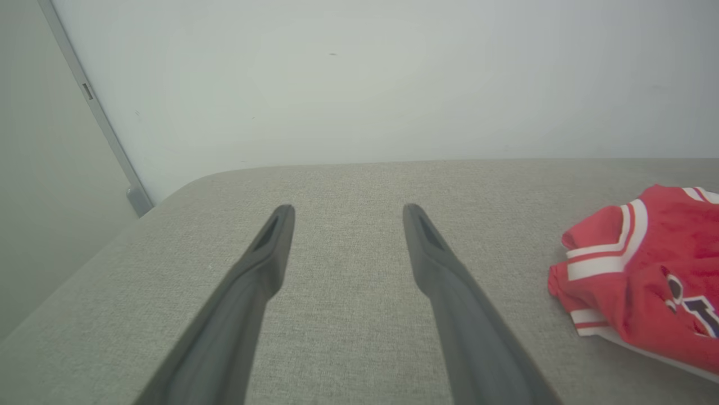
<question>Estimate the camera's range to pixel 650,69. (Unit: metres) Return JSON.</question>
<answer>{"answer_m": 0.498}</answer>
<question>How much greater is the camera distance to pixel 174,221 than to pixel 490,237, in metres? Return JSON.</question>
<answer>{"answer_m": 0.095}</answer>
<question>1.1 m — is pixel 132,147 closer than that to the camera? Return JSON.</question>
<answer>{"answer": true}</answer>
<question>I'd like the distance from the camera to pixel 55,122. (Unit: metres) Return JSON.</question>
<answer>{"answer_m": 0.561}</answer>
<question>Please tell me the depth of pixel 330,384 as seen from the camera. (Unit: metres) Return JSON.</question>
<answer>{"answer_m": 0.175}</answer>
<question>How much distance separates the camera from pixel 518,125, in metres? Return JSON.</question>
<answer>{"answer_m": 0.585}</answer>
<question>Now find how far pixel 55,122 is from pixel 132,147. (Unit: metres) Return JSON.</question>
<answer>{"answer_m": 0.171}</answer>
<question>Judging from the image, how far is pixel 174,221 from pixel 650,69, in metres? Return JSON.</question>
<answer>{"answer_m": 0.879}</answer>
